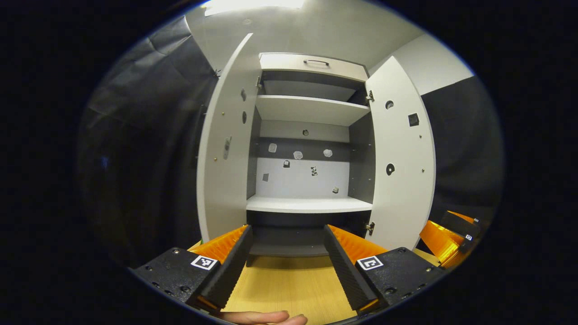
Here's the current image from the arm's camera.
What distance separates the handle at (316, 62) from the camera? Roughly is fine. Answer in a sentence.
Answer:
The camera is separated from the handle at (316, 62) by 46 cm.
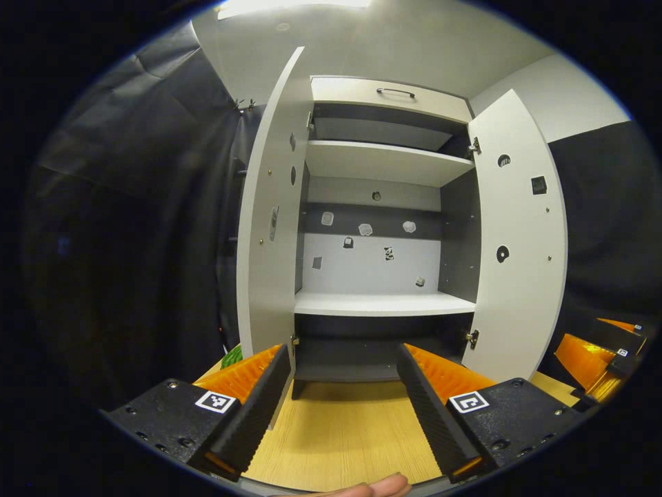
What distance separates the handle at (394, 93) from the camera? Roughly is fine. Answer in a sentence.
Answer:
The camera is separated from the handle at (394, 93) by 45 cm.
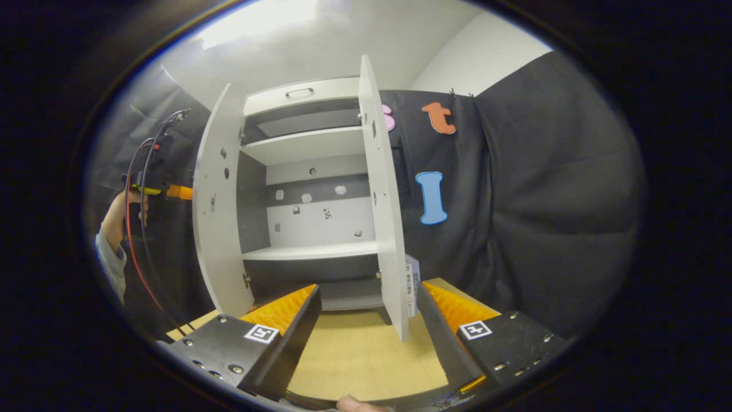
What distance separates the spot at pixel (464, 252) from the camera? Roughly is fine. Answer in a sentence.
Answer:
The camera is separated from the spot at pixel (464, 252) by 99 cm.
